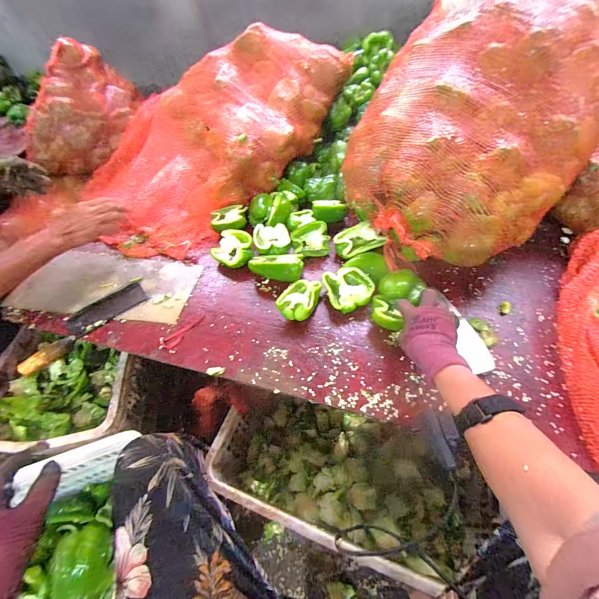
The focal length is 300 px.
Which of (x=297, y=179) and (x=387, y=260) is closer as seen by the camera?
(x=387, y=260)

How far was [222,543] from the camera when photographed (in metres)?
0.36

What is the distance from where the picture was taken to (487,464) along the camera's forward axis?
30.6 cm

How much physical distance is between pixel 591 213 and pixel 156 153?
46.69 inches

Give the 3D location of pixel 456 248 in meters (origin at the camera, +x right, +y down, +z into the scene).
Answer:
(0.306, -0.100, 0.576)

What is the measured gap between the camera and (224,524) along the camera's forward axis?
1.237 ft

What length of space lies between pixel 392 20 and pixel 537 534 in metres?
1.27

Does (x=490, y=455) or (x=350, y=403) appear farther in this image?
(x=350, y=403)

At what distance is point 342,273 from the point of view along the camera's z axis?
634 millimetres

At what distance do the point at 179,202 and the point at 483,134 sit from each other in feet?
2.55

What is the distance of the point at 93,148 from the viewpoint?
124.1cm

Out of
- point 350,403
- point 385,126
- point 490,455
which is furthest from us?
point 385,126

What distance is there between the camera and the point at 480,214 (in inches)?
21.10

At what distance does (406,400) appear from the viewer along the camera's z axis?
0.50 meters

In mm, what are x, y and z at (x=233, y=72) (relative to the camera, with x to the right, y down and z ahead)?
(-180, -618, 809)

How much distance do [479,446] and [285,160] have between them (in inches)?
29.85

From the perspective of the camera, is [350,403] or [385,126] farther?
[385,126]

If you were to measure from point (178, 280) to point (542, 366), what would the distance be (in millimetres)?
760

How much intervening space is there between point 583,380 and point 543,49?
0.58 meters

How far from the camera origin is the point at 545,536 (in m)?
0.24

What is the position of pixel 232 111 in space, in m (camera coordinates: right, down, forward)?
(-0.179, -0.501, 0.788)

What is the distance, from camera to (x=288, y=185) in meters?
0.82

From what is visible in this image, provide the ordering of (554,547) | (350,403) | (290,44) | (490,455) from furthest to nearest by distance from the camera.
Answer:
(290,44)
(350,403)
(490,455)
(554,547)
